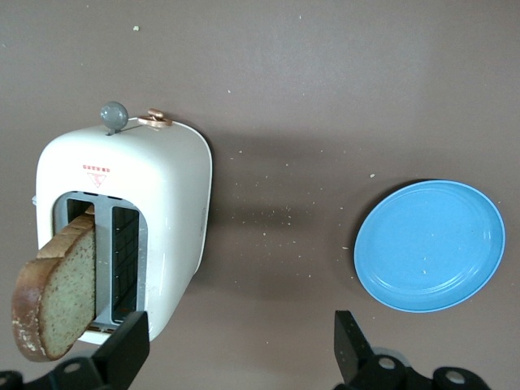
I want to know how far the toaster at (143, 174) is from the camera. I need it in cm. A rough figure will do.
27 centimetres.

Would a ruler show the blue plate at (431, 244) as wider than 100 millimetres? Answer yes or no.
Yes.

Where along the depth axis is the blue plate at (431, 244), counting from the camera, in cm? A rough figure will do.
44 centimetres.

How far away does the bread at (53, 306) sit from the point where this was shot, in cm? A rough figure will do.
25 centimetres.

